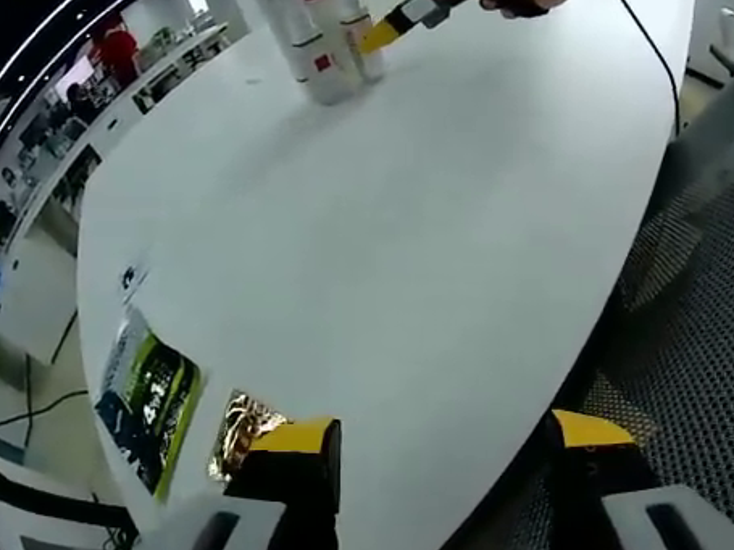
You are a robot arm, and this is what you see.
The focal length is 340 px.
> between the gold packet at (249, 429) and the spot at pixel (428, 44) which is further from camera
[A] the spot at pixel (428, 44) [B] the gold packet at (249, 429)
A
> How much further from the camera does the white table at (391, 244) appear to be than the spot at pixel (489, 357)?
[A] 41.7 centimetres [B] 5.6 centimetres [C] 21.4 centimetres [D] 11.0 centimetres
B
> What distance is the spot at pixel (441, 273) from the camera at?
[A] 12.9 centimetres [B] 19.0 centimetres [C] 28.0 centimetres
B
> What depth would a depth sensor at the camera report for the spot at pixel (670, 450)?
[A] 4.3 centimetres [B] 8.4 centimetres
B
